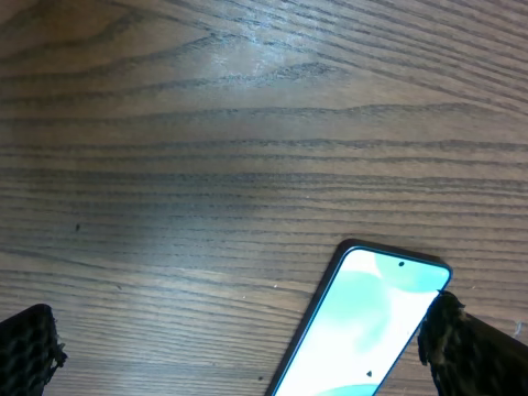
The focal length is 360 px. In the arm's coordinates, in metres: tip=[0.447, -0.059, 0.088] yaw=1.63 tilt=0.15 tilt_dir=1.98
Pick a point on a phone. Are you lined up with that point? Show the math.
Phone: pixel (384, 281)
Going straight down, the gripper lands at: (201, 193)
Gap right in the picture ≈ 0.106 m
Gap up in the picture ≈ -0.057 m
Picture right, in the arm's axes = (cos(yaw), sin(yaw)) = (cos(1.63), sin(1.63)) = (-0.059, 0.998)
Picture up, in the arm's axes = (-sin(yaw), cos(yaw)) = (-0.998, -0.059)
Move = gap right · picture right + gap up · picture up = 0.106 · (-0.059, 0.998) + (-0.057) · (-0.998, -0.059) = (0.051, 0.109) m
New position = tip + move = (0.447, -0.059) + (0.051, 0.109) = (0.498, 0.050) m
Length of the move = √(0.051² + 0.109²) = 0.120 m
Lined up (within 0.02 m)? 0.120 ≥ 0.02, so no
